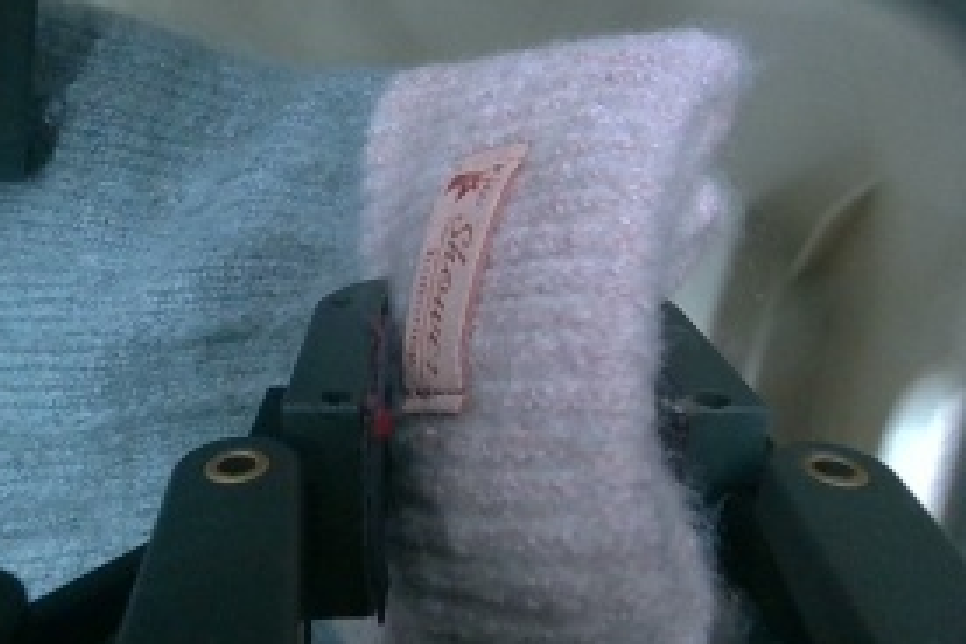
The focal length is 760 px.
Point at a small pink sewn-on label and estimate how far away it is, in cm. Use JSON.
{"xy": [474, 194], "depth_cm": 9.4}
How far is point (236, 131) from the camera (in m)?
0.16
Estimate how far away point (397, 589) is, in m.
0.09
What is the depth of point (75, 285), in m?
0.14
